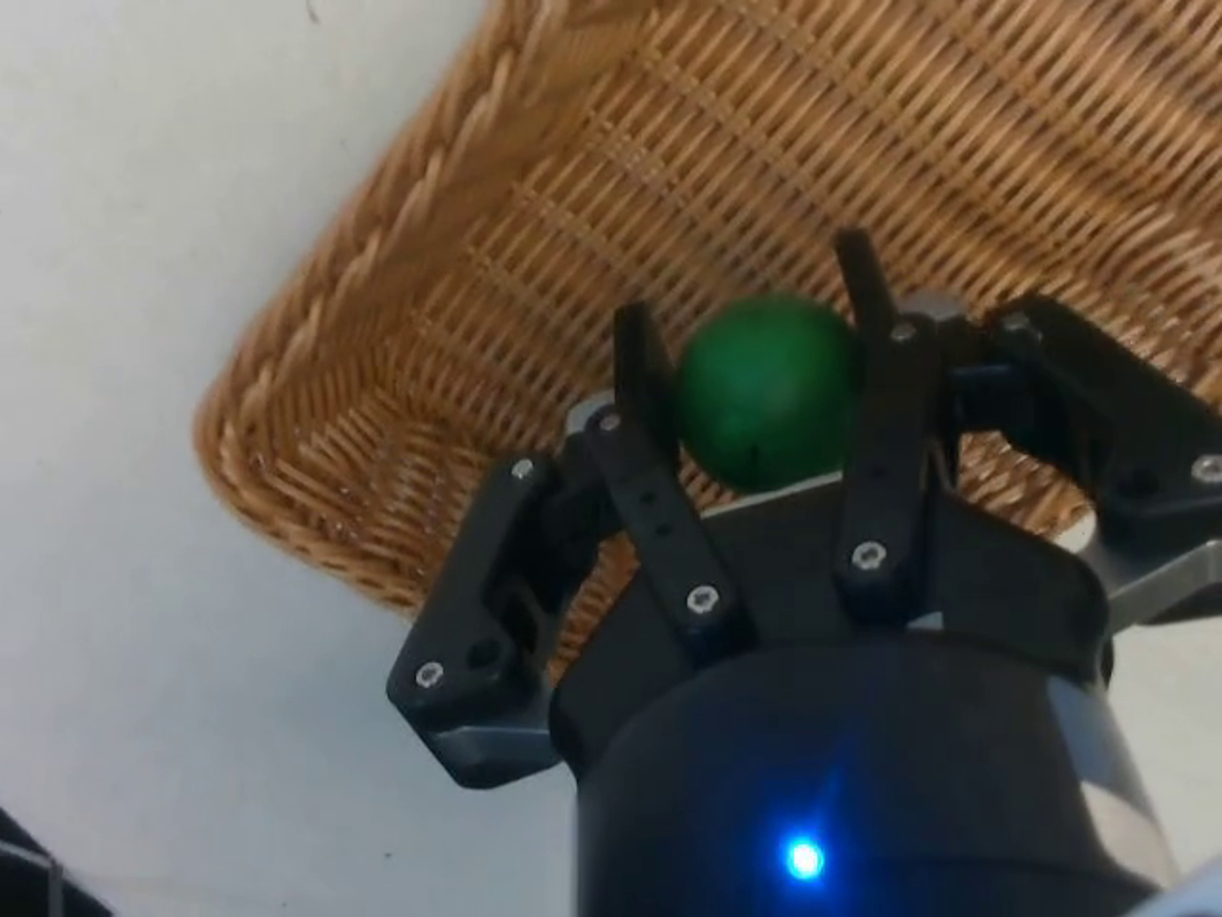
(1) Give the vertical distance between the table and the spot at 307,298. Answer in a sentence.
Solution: Its height is 2.4 inches.
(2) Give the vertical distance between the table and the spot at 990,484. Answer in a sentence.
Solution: Its height is 1.7 inches.
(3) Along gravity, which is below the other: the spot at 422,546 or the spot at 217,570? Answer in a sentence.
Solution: It's the spot at 217,570.
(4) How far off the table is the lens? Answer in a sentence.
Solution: The camera is at 11.5 inches.
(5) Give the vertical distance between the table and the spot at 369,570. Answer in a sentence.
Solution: It's 2.5 inches up.
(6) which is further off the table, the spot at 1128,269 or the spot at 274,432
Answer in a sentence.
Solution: It's the spot at 274,432.
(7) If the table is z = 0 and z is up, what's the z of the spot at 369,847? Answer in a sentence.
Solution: It's 0.0 inches up.
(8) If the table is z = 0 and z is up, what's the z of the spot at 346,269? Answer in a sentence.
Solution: Its height is 2.3 inches.
